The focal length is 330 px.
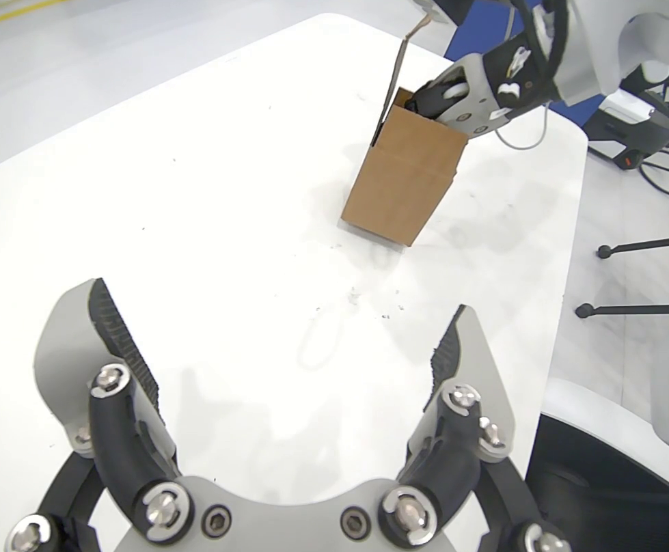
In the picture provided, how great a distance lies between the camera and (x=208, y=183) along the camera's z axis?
361 millimetres

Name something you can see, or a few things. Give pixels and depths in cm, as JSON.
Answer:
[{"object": "carton", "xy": [405, 179], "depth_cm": 31.1}]

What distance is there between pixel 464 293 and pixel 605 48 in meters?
0.222

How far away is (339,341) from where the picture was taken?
293 millimetres

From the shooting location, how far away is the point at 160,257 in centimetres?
29.0

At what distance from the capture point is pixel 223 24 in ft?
6.949

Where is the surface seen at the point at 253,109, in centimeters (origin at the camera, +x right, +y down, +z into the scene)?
(-11.4, -23.8, 46.3)

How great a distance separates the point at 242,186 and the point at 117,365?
32.4cm

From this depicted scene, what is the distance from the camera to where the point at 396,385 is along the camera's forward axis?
11.20 inches

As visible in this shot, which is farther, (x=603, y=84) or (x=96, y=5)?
(x=96, y=5)

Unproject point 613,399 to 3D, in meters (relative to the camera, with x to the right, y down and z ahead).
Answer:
(0.976, 0.431, 1.201)

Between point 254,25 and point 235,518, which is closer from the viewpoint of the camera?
point 235,518

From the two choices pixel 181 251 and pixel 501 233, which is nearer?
pixel 181 251

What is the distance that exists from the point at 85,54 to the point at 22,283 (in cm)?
212.3

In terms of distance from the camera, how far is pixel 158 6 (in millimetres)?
2083

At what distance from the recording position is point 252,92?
48.8 centimetres

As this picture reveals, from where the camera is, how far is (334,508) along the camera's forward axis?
61 millimetres

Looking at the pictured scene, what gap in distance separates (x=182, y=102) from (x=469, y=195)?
0.412m
